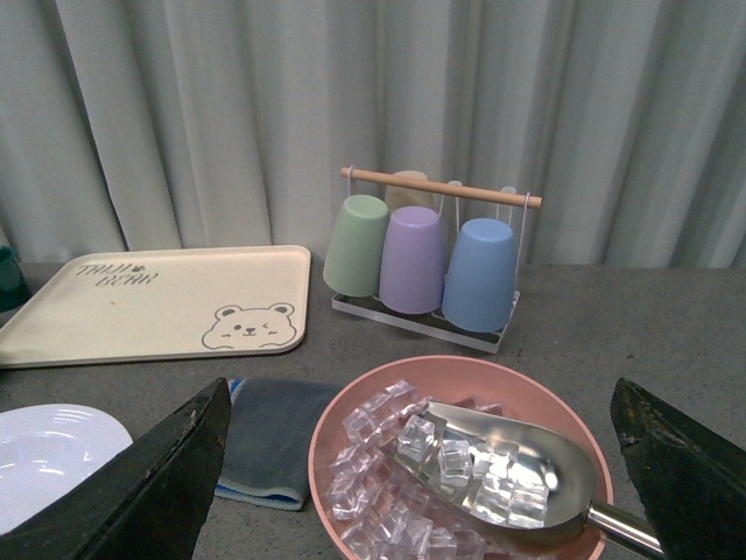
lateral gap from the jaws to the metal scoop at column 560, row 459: 11.6cm to the right
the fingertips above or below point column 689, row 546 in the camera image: above
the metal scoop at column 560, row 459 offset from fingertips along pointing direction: 13.4cm
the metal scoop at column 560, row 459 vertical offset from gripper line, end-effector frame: 18.5cm down
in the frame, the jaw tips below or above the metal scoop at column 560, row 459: above
